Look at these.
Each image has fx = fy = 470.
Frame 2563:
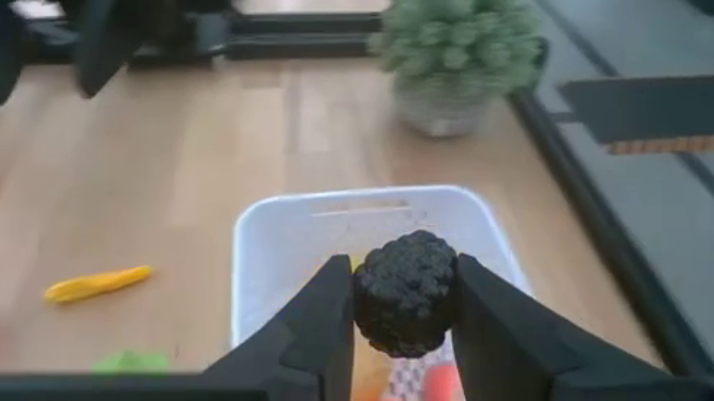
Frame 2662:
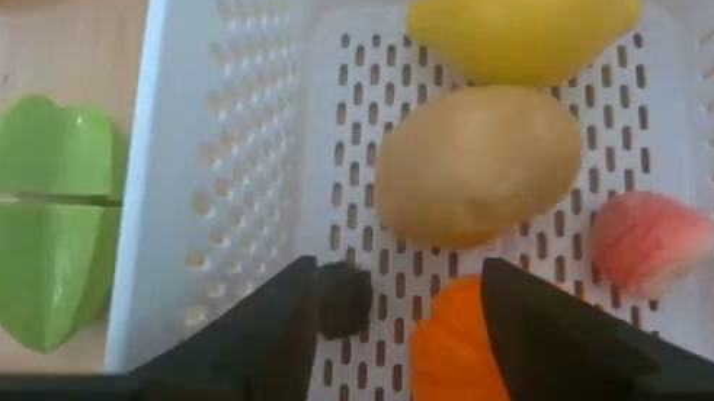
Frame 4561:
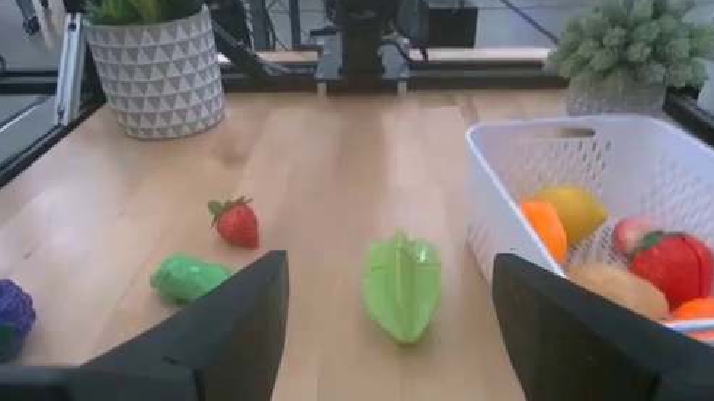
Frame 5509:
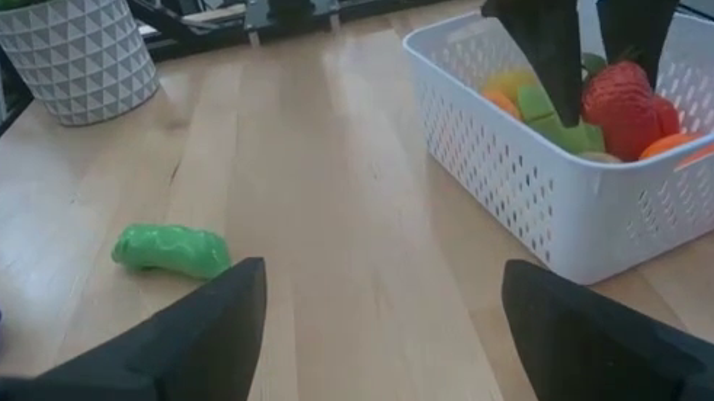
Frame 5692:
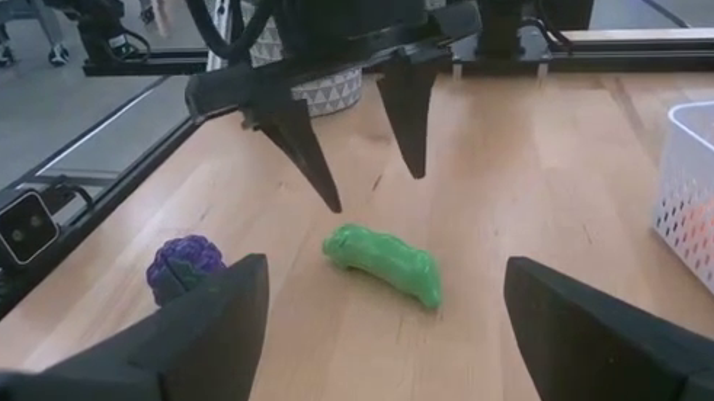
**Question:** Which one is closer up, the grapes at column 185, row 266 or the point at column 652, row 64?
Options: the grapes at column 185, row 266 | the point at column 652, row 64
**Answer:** the grapes at column 185, row 266

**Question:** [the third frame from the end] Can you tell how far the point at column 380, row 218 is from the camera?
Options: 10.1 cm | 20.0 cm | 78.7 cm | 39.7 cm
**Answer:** 39.7 cm

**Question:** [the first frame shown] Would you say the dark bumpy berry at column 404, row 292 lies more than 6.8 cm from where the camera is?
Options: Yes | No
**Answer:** Yes

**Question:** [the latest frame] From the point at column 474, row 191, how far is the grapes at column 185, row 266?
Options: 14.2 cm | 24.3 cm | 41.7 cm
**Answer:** 24.3 cm

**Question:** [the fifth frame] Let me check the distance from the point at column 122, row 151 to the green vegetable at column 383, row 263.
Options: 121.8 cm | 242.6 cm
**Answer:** 242.6 cm

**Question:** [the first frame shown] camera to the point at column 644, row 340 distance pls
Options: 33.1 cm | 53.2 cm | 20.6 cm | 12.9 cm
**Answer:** 33.1 cm

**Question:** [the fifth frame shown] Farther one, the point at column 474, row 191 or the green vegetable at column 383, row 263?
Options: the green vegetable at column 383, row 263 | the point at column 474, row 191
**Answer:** the point at column 474, row 191

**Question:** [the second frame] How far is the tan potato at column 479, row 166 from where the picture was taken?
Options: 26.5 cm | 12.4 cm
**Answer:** 12.4 cm

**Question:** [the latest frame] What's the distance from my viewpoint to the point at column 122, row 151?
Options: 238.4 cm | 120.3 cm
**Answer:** 238.4 cm

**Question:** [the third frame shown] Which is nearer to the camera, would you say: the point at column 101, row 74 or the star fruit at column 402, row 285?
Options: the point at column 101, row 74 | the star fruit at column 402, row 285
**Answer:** the star fruit at column 402, row 285

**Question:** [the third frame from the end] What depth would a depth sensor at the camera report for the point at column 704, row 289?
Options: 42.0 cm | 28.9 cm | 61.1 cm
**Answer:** 28.9 cm

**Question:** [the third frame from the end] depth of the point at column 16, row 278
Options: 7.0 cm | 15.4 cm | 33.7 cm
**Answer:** 33.7 cm

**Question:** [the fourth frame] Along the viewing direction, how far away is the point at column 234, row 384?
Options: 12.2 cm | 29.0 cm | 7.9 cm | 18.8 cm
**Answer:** 7.9 cm

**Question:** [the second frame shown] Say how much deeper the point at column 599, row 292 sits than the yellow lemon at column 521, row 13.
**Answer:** 2.3 cm

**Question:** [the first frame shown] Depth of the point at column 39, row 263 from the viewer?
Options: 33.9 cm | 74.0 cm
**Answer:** 33.9 cm

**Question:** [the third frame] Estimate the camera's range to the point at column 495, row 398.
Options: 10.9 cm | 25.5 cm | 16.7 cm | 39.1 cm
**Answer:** 25.5 cm

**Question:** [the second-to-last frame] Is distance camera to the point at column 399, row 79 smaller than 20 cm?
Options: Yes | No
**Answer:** No

